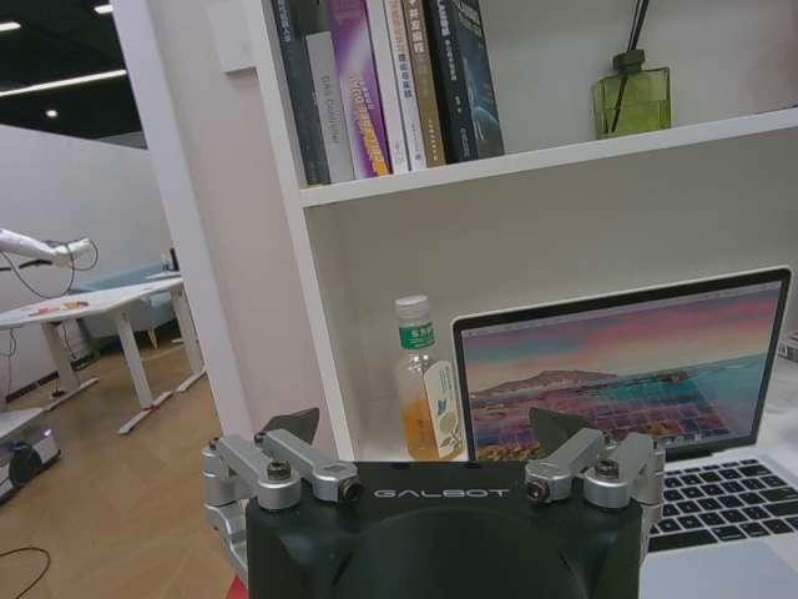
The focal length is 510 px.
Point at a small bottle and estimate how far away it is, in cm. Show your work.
Position in the image: (630, 99)
Edges: (592, 95), (668, 91)
Size in the image = √((668 - 592)² + (95 - 91)²) = 76 px
Real size ≈ 9.8 cm
Depth = focal length · real size / size in the image = 510 · 9.8 / 76 = 65.8 cm
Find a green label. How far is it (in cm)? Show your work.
Position in the image: (417, 337)
Edges: (400, 339), (433, 334)
Size in the image = √((433 - 400)² + (339 - 334)²) = 33 px
Real size ≈ 3.8 cm
Depth = focal length · real size / size in the image = 510 · 3.8 / 33 = 58.7 cm
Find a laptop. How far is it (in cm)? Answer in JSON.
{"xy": [668, 362], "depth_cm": 47.7}
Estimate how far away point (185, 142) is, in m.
0.75
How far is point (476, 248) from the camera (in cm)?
77.4
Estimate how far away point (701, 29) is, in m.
0.70
